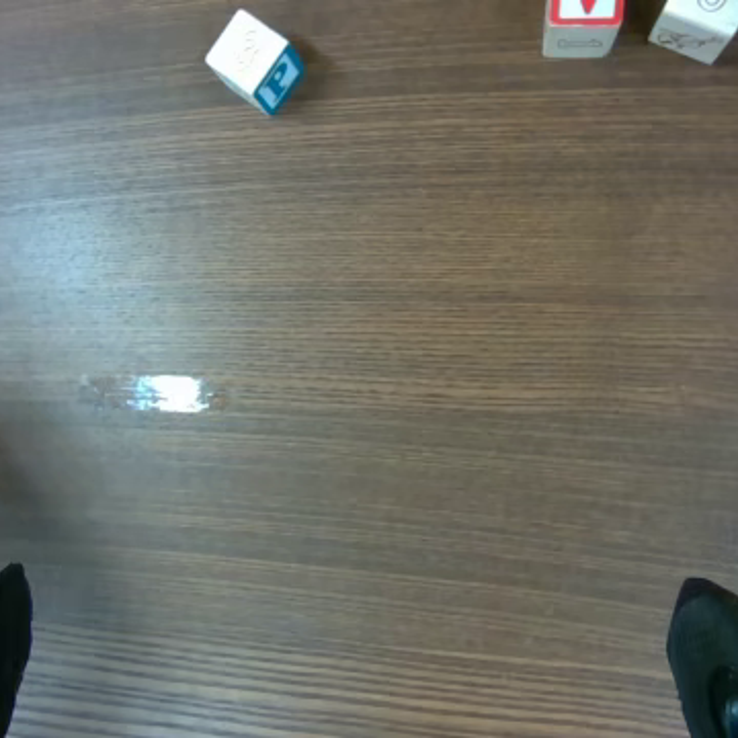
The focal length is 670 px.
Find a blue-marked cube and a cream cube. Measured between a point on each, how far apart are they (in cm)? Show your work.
Blue-marked cube: pixel (255, 60), depth ~ 31.0 cm
Cream cube: pixel (700, 37), depth ~ 28.3 cm
Difference in the image plane ~ 19.5 cm
Depth difference = 31.0 - 28.3 = 2.7 cm
Distance = sqrt(difference in the image plane**2 + depth difference**2) = sqrt(19.5**2 + 2.7**2) = 19.7 cm
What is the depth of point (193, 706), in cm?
34.9
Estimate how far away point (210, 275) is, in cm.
34.6
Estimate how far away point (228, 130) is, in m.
0.345
